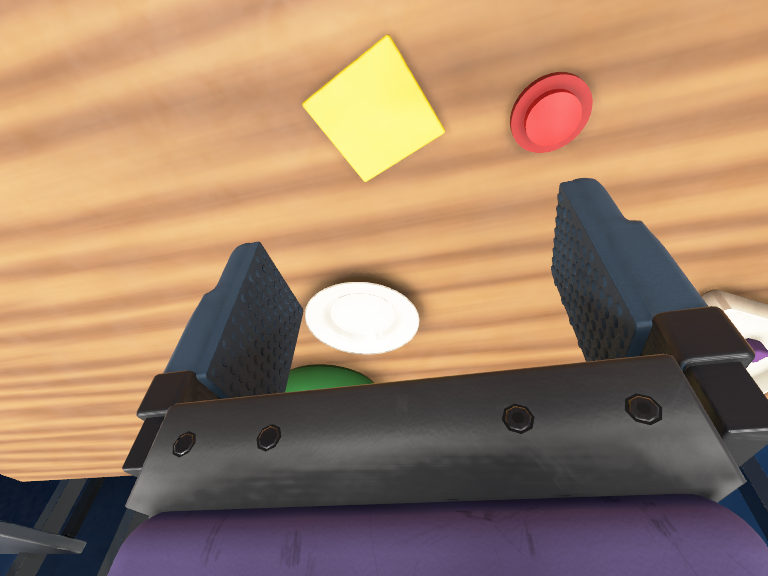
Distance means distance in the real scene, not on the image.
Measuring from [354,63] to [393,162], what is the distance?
0.225ft

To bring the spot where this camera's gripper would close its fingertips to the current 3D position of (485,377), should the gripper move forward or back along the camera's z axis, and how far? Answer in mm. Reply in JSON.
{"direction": "back", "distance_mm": 66}

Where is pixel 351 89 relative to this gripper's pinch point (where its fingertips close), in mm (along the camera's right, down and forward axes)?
(-29, -115, 107)

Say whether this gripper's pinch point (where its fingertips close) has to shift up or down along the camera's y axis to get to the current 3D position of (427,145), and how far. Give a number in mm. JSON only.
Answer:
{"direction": "up", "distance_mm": 91}

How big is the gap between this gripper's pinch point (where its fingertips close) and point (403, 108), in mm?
157

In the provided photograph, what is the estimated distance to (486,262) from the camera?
0.35m

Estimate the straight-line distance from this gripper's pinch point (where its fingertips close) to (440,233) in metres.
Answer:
0.20

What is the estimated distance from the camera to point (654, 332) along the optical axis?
0.07 m

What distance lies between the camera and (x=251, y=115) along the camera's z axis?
256 mm

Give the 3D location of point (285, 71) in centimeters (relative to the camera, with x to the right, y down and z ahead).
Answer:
(-6.2, -13.6, 23.5)

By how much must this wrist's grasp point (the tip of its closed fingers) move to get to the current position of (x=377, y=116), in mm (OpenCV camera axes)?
(-13, -103, 119)

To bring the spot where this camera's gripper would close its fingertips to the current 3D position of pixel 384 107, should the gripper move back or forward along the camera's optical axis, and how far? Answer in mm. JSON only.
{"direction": "forward", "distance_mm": 115}

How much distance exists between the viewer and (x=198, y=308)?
0.358 ft

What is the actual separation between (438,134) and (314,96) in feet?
0.28

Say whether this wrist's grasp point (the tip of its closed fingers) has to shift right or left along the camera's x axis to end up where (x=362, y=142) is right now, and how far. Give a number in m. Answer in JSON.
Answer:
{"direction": "left", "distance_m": 0.024}

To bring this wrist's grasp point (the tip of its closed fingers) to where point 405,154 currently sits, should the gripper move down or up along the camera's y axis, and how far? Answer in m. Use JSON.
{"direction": "up", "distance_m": 0.085}

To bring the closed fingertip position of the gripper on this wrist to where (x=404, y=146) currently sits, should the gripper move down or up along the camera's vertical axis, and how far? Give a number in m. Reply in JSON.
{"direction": "up", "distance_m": 0.089}

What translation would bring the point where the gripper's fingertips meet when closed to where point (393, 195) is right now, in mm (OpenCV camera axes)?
(-1, -63, 167)

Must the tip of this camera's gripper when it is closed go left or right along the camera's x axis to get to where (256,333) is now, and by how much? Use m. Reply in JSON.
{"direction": "left", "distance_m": 0.048}

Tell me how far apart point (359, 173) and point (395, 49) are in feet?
0.28
